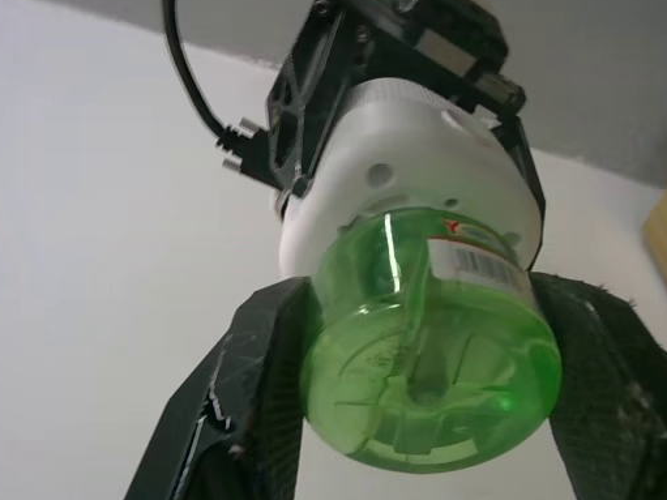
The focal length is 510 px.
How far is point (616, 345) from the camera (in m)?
0.07
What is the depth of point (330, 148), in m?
0.11
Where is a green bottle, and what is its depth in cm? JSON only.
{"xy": [432, 368], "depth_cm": 7.7}
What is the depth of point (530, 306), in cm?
8.0
